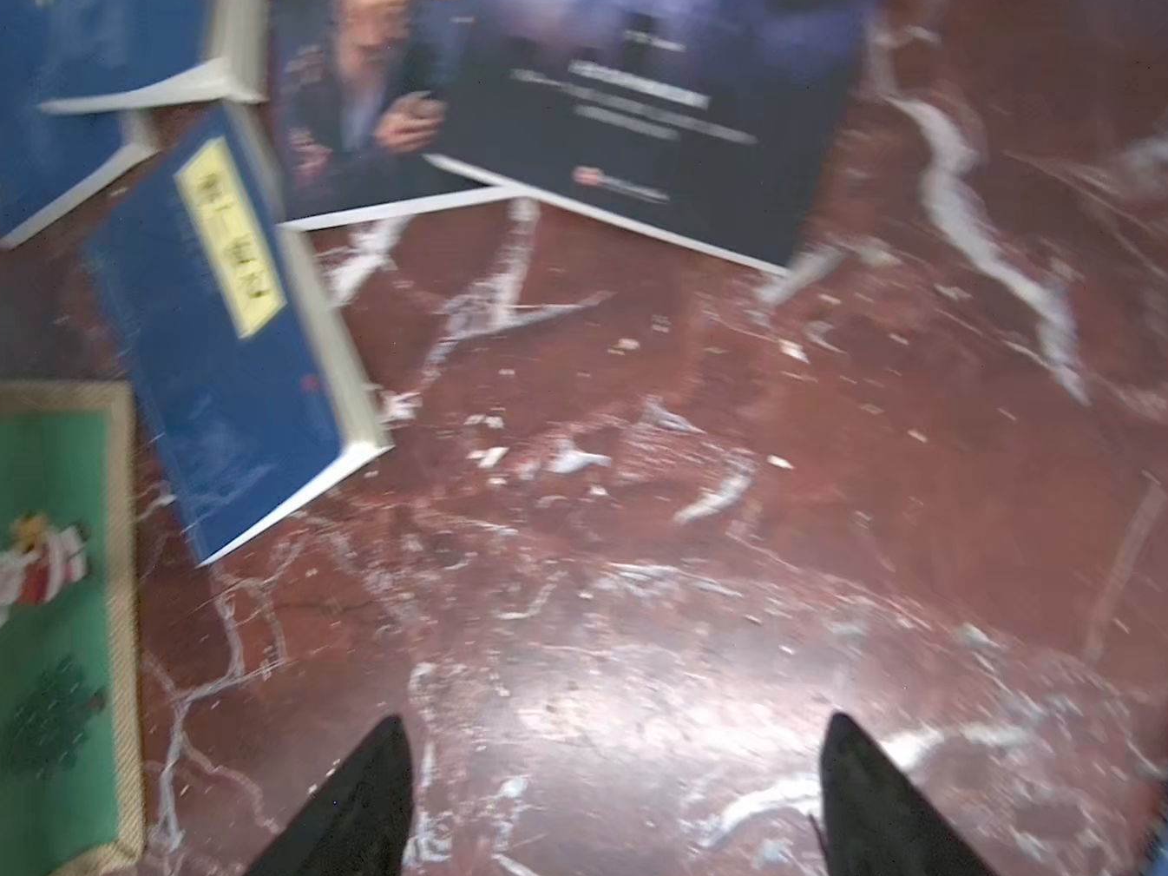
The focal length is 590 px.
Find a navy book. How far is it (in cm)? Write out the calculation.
Location: (239, 362)
Edge pixels: (163, 160), (295, 508)
Apparent size = √((295 - 163)² + (508 - 160)²) = 372 px
Actual size ≈ 18.7 cm
Distance = focal length × actual size / apparent size = 590 × 18.7 / 372 = 29.7 cm
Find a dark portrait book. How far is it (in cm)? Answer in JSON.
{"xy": [667, 29], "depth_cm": 21.5}
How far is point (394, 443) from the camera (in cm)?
27.9
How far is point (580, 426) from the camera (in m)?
0.251
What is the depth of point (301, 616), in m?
0.298
